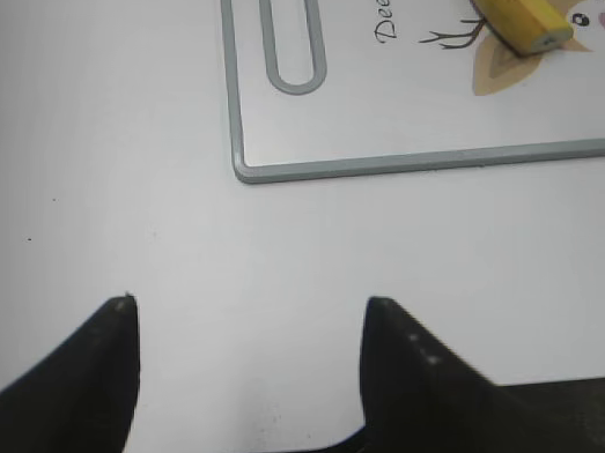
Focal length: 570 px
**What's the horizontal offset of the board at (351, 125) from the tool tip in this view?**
7.0 centimeters to the right

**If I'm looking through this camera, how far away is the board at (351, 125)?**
37.2 centimeters

